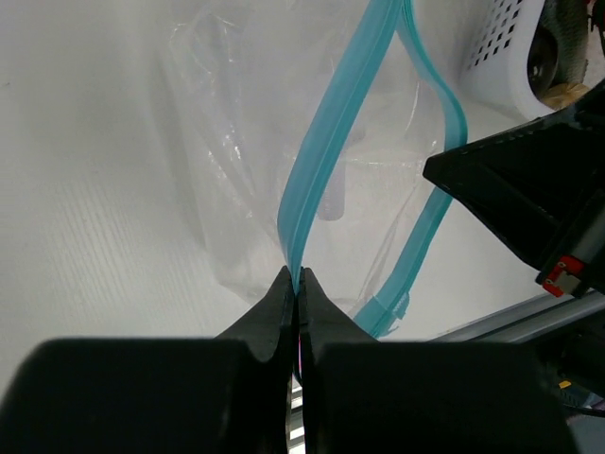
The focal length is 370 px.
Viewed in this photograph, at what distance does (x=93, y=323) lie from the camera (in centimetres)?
28.4

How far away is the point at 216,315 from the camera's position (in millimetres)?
313

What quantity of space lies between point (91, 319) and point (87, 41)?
0.662ft

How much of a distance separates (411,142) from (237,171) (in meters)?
0.162

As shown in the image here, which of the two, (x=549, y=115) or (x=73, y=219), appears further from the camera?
(x=73, y=219)

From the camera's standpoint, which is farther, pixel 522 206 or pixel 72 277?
pixel 72 277

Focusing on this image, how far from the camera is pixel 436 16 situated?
0.324m

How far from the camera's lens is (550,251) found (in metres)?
0.151

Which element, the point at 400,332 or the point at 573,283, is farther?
the point at 400,332

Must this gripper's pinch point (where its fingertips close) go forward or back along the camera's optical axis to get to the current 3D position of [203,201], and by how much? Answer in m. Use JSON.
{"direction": "forward", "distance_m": 0.144}

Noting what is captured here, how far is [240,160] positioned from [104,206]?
10.7 centimetres

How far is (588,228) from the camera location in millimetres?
130

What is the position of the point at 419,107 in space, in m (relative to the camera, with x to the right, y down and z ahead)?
(0.105, -0.112, 0.335)

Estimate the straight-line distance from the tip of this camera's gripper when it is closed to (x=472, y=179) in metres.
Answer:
0.103

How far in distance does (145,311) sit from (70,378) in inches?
11.40

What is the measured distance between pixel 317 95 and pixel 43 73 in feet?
0.641

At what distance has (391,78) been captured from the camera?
12.67 inches

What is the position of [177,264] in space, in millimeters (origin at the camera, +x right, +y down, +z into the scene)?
(-102, 27, 295)

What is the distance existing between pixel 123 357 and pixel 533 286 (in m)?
0.485

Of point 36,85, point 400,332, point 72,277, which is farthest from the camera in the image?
point 400,332

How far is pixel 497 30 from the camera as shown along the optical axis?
0.280 meters

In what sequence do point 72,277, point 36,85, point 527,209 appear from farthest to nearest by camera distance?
1. point 72,277
2. point 36,85
3. point 527,209

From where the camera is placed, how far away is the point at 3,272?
259 mm

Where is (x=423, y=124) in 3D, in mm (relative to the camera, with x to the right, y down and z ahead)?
(111, -98, 339)

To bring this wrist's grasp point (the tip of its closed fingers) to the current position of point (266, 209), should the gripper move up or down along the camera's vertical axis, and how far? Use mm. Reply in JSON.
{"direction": "up", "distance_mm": 37}

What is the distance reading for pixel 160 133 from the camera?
0.899 ft

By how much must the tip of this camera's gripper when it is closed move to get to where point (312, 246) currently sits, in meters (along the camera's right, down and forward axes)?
(0.009, -0.005, 0.179)
